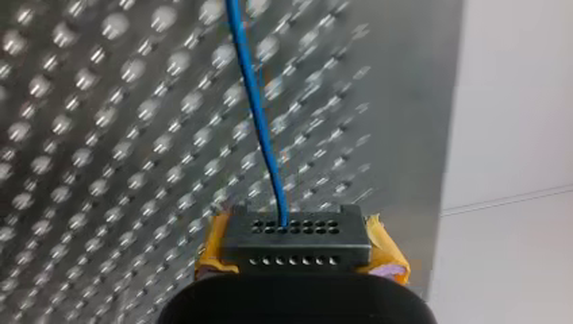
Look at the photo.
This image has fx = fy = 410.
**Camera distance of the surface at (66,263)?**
Approximately 24.5 cm.

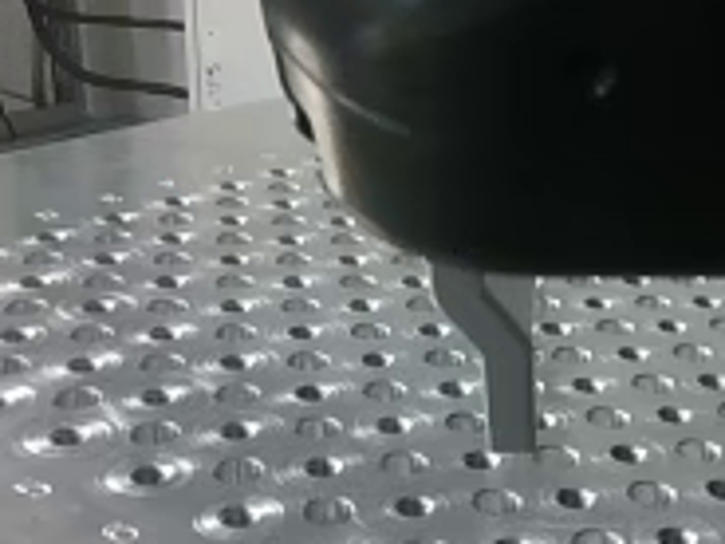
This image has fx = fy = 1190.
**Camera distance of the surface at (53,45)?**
Approximately 213.2 cm.

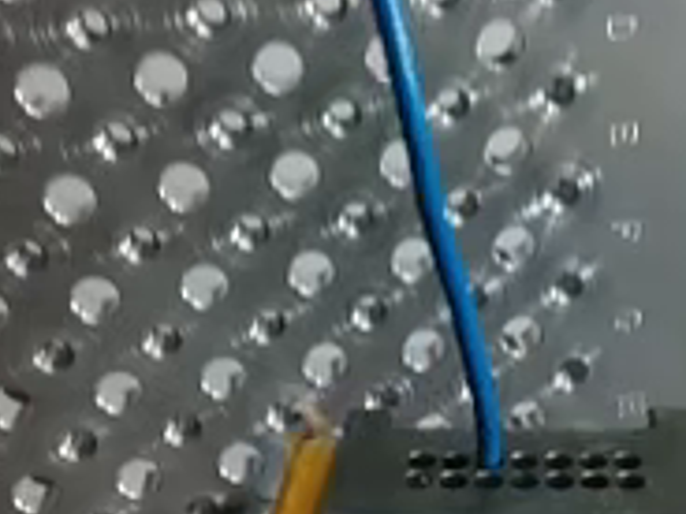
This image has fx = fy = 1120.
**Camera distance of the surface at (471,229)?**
Approximately 21.7 cm.

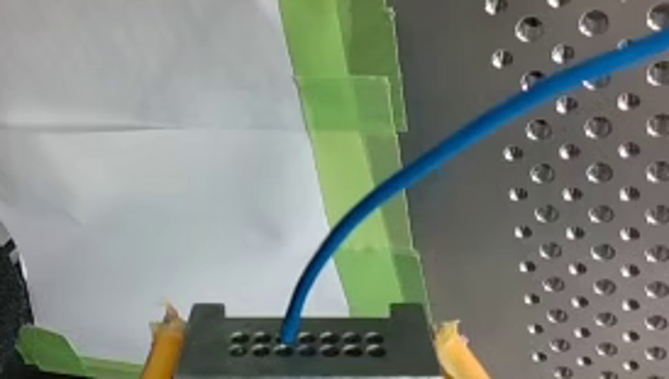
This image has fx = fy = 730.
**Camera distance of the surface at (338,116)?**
Approximately 30.4 cm.

